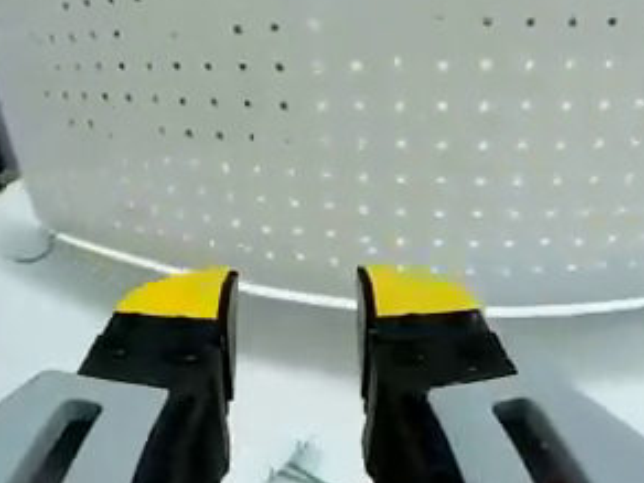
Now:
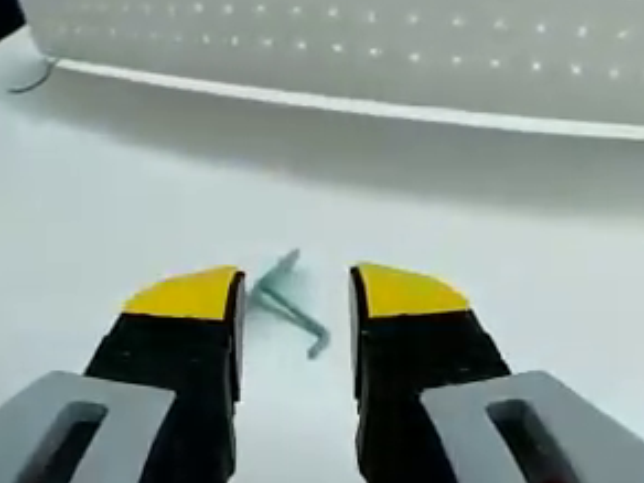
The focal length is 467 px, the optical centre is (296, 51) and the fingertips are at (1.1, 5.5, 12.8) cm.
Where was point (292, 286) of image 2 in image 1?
[309, 462]
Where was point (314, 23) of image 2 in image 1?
[311, 215]
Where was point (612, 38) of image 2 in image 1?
[577, 216]
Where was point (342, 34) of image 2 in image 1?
[336, 223]
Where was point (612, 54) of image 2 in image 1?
[577, 228]
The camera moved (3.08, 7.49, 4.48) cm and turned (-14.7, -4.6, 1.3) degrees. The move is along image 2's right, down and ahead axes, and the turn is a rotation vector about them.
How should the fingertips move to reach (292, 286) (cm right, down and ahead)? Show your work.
In image 1: (309, 462)
Lens distortion: too large to triangulate
Depth ≈ 20.5 cm
Right of the camera ≈ -0.2 cm
Down from the camera ≈ 11.3 cm
Offset = (right, down, depth) - fingertips = (-0.2, 11.3, 20.5) - (1.1, 5.5, 12.8) = (-1.3, 5.8, 7.7) cm
Would closing now pinch that exact spot? no
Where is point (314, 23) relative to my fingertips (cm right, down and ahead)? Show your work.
In image 1: (311, 215)
Lens distortion: too large to triangulate
Depth ≈ 30.3 cm
Right of the camera = (x - centre x) × depth / focal length = (314 - 296) × 30.3 / 467 = 1.2 cm
Down from the camera = (y - centre y) × depth / focal length = (23 - 51) × 30.3 / 467 = -1.8 cm
Offset = (right, down, depth) - fingertips = (1.2, -1.8, 30.3) - (1.1, 5.5, 12.8) = (0.1, -7.3, 17.5) cm
Would closing now pinch that exact spot? no
